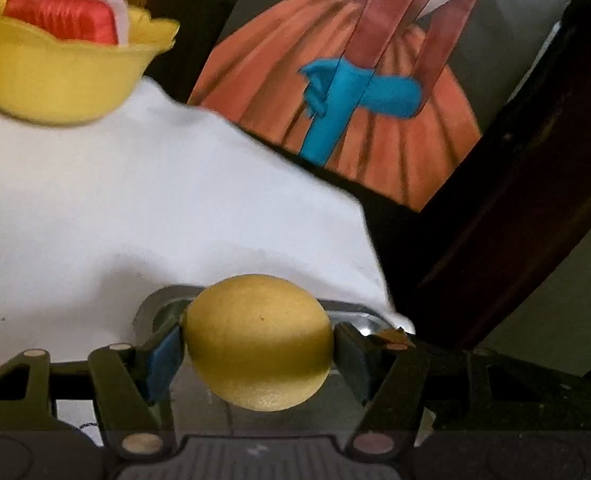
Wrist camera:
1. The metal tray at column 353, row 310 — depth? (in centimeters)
Roughly 29.7 centimeters from the viewpoint.
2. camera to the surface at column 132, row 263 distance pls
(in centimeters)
Approximately 24.4 centimeters.
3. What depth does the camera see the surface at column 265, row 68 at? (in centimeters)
67.1 centimeters.
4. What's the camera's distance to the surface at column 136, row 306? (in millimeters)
Depth: 221 millimeters.
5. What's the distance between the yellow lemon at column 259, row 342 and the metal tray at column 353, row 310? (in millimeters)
It comes to 179 millimeters.
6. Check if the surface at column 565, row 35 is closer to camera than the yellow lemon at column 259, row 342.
no
